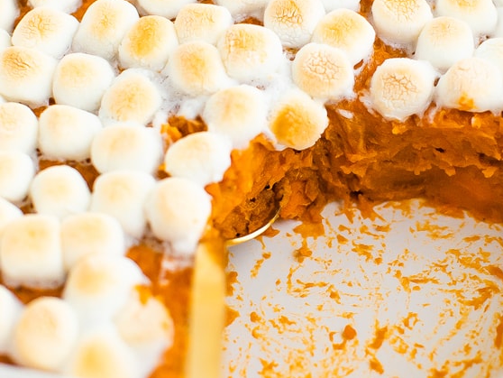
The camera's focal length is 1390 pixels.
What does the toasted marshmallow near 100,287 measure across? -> about 0.6 inches
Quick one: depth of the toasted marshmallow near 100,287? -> about 10.7 inches
